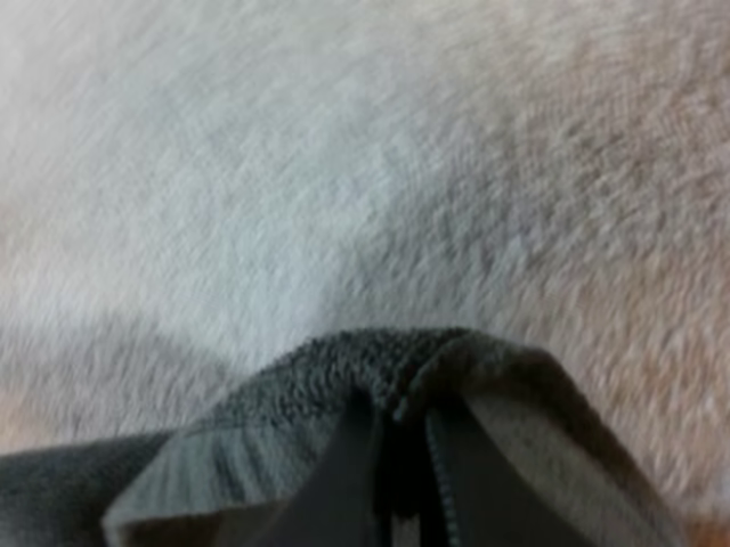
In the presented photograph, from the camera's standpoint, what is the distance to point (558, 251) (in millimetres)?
201

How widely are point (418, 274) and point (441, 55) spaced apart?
6.8cm

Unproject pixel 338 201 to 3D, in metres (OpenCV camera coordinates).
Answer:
(-0.012, -0.028, 0.237)

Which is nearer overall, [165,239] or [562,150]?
[562,150]

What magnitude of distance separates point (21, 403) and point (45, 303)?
6.7cm

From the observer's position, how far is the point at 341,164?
0.765ft

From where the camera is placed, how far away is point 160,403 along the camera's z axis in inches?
12.19

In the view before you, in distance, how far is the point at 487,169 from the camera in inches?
8.14

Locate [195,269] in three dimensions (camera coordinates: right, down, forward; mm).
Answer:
(-71, -6, 280)

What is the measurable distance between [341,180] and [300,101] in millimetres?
30

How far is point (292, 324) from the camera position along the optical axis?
0.26 metres

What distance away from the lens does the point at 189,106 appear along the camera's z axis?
26.3cm

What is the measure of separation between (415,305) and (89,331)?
6.87 inches

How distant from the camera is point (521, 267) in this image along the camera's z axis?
20.8 cm

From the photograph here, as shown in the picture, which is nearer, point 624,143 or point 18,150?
point 624,143

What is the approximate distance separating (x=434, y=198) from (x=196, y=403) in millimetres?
146

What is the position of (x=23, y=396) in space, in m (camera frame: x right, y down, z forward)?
(-0.182, 0.058, 0.365)

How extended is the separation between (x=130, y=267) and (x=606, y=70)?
20.8cm

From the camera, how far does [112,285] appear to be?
0.31 m

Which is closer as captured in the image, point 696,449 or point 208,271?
point 696,449

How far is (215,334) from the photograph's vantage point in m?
0.28
